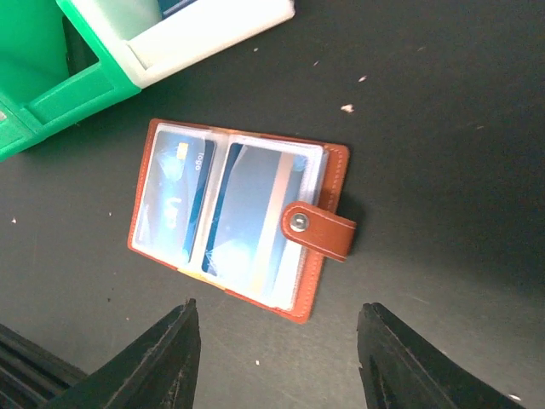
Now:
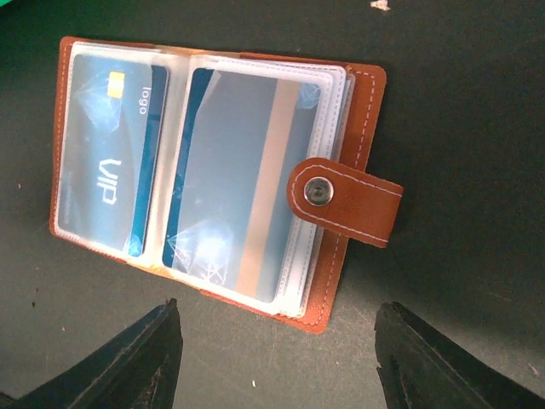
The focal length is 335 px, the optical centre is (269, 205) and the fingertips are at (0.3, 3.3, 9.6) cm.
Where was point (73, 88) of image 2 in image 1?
[155, 151]
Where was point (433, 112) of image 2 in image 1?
[377, 176]
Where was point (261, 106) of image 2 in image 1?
[270, 168]
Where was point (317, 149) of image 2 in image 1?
[303, 196]
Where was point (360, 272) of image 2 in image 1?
[331, 279]
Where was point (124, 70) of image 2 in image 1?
[188, 142]
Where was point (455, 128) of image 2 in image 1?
[391, 187]
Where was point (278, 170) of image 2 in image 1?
[279, 209]
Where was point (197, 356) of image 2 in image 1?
[220, 341]
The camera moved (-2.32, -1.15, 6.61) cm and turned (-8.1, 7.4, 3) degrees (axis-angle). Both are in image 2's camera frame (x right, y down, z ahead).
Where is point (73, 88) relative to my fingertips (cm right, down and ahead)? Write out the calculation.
Match in image 1: (155, 151)
Lens distortion: small, but the parallax is too slight for a reliable depth
Estimated depth ≈ 15.6 cm
Right of the camera ≈ -9.2 cm
Down from the camera ≈ -5.6 cm
Offset = (right, down, depth) - fingertips = (-9.2, -5.6, 15.6) - (0.3, 3.3, 9.6) = (-9.5, -8.9, 6.0) cm
Between the fingers? no
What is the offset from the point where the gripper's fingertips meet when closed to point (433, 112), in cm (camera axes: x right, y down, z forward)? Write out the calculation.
Match in image 1: (377, 176)
Lens distortion: small
With the camera's turn undone = (377, 176) rotated by (8.1, -7.4, -3) degrees = (330, 125)
Disparity in x = 330 - 433 = -103 px
Pixels from centre = 330 - 269 = 61 px
Depth = (focal length × move right - pixels from centre × move ahead) / disparity = (335 × (-2.32) - 61 × 6.61) / (-103) = (-777.2 - 403.21) / (-103) = -1180.41 / (-103) = 11.5 cm
Right of the camera = (x - centre x) × depth / focal length = (433 - 269) × 11.5 / 335 = 5.6 cm
Down from the camera = (y - centre y) × depth / focal length = (112 - 205) × 11.5 / 335 = -3.2 cm
Offset = (right, down, depth) - fingertips = (5.6, -3.2, 11.5) - (0.3, 3.3, 9.6) = (5.3, -6.5, 1.9) cm
Between the fingers? no
